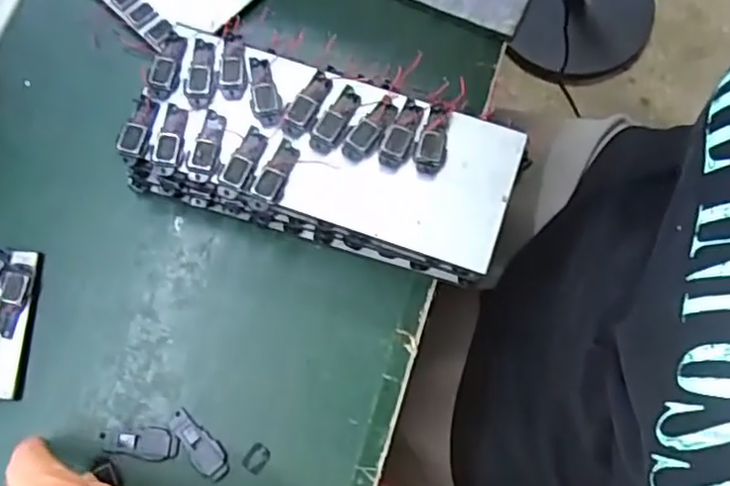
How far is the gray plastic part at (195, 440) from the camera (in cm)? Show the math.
Edge pixels: (171, 419), (226, 474)
True size ≈ 4.0 cm
Size in pixels = sqrt((226 - 171)^2 + (474 - 419)^2) = 78 px
Focal length ≈ 640 px
Distance = focal length * true size / size in pixels = 640 * 4.0 / 78 = 32.8 cm
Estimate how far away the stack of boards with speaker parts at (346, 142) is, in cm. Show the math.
Edge pixels: (137, 101), (507, 209)
True size ≈ 21.0 cm
Size in pixels = sqrt((507 - 137)^2 + (209 - 101)^2) = 385 px
Distance = focal length * true size / size in pixels = 640 * 21.0 / 385 = 34.9 cm
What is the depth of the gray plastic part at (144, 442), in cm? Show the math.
Edge pixels: (103, 444), (179, 444)
True size ≈ 3.9 cm
Size in pixels = 179 - 103 = 76 px
Distance = focal length * true size / size in pixels = 640 * 3.9 / 76 = 32.8 cm
